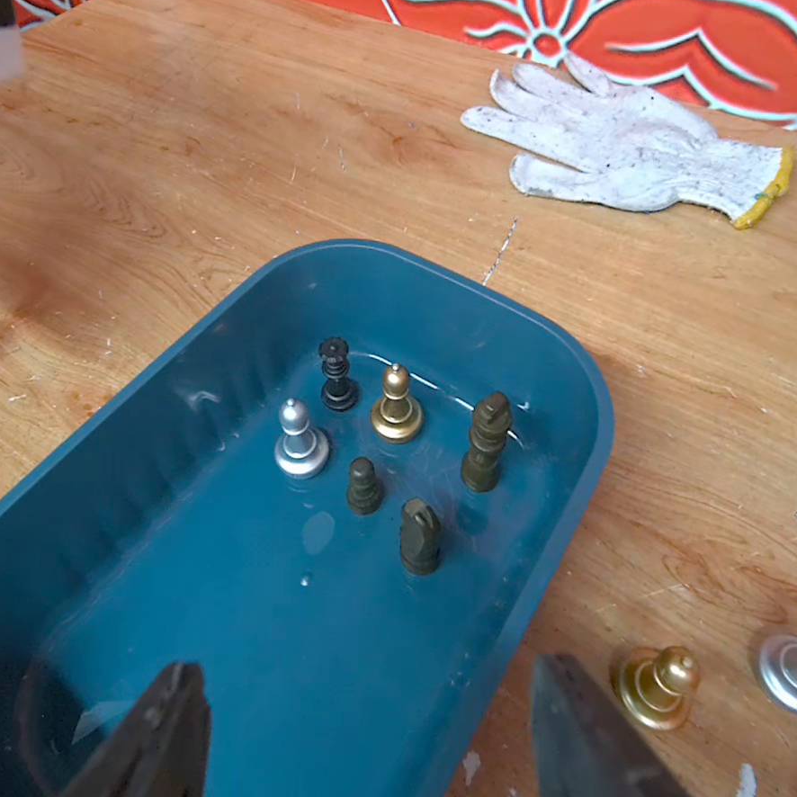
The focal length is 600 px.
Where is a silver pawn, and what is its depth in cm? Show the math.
Pixel: (306, 446)
Edge pixels: (300, 477), (307, 406)
Apparent size = sqrt((307 - 300)^2 + (477 - 406)^2) = 71 px
True size ≈ 3.4 cm
Depth = focal length * true size / apparent size = 600 * 3.4 / 71 = 28.7 cm
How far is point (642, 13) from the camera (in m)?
0.486
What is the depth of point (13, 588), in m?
0.221
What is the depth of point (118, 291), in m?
0.375
